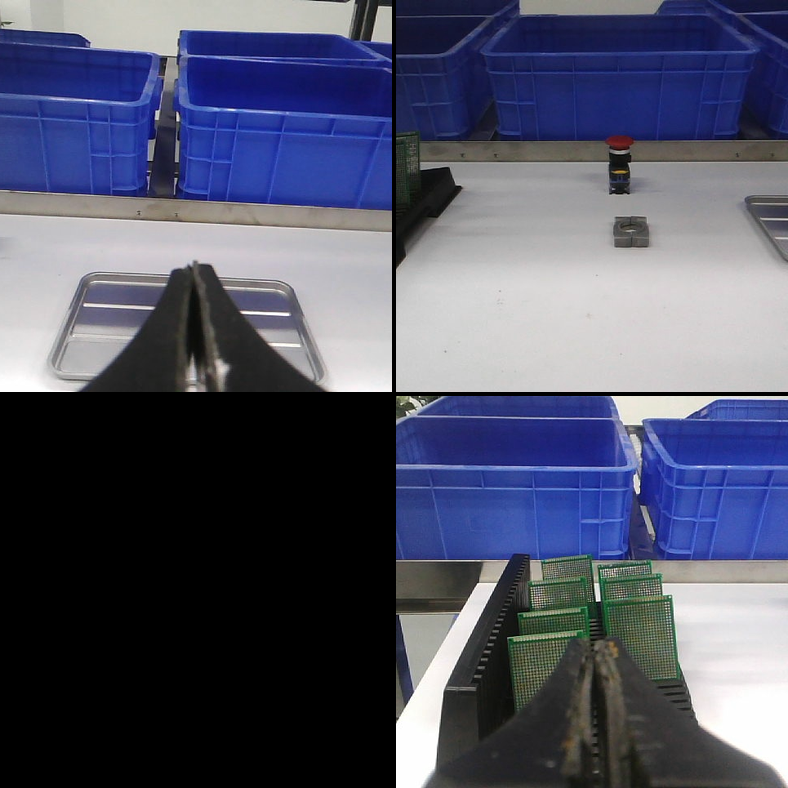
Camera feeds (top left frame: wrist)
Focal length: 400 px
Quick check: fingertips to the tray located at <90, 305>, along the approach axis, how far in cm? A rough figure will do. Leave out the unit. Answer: 24
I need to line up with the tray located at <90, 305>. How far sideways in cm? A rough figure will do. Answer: 10 to the left
